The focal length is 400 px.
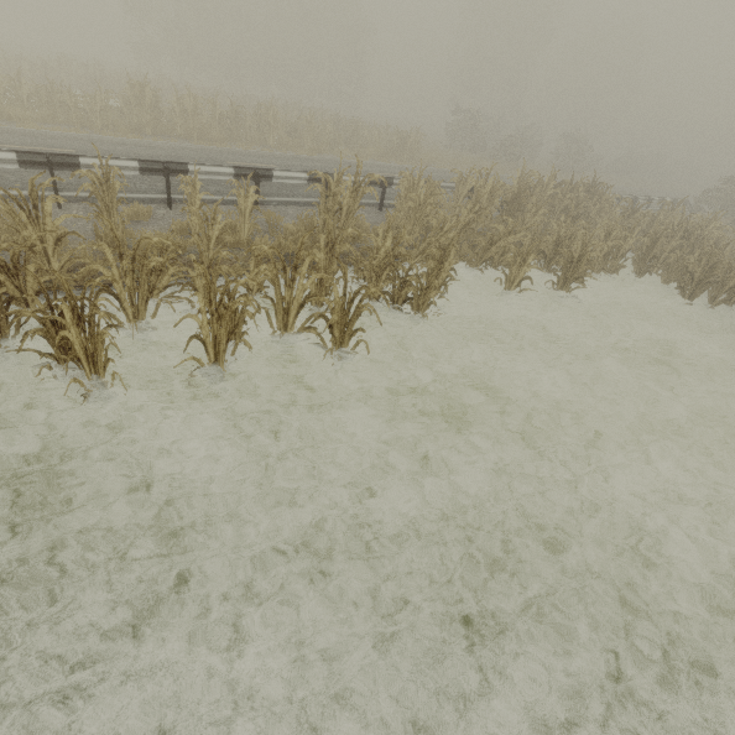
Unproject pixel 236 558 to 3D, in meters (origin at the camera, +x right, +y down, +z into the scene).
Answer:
(-1.19, 1.74, 3.63)

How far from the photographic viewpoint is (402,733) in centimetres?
289

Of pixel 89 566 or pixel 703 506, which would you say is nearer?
pixel 89 566

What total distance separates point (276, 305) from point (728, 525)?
6.56 metres

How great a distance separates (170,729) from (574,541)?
4093mm

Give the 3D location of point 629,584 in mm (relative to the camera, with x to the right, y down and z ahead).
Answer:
(2697, 2238, 4213)

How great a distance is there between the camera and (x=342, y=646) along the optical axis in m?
3.24

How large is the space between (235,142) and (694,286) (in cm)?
1852

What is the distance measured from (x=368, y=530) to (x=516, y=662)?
1.64m

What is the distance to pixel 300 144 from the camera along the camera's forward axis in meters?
20.0

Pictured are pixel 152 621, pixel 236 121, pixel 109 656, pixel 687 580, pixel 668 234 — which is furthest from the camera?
pixel 236 121

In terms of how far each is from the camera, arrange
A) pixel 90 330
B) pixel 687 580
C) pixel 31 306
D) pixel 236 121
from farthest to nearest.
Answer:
pixel 236 121
pixel 31 306
pixel 687 580
pixel 90 330

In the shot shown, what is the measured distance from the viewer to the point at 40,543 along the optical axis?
11.1 ft

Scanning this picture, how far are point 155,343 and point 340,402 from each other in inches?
118

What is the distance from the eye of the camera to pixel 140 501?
3883 millimetres

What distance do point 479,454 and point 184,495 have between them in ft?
11.8

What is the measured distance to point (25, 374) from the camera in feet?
16.2

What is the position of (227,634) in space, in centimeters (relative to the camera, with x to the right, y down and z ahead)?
(-111, 210, 315)

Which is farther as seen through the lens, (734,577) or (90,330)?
(734,577)

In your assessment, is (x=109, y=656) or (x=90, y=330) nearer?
(x=109, y=656)
